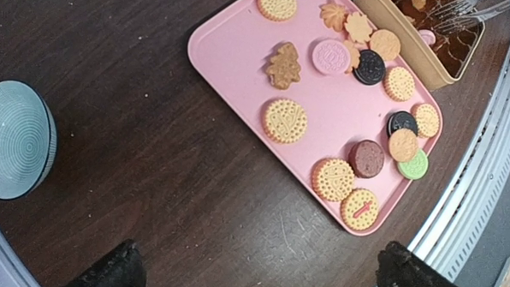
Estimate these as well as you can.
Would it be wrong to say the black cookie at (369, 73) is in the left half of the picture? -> Yes.
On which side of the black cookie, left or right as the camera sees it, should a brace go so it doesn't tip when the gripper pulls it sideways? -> Left.
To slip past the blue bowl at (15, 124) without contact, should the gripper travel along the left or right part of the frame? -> Right.
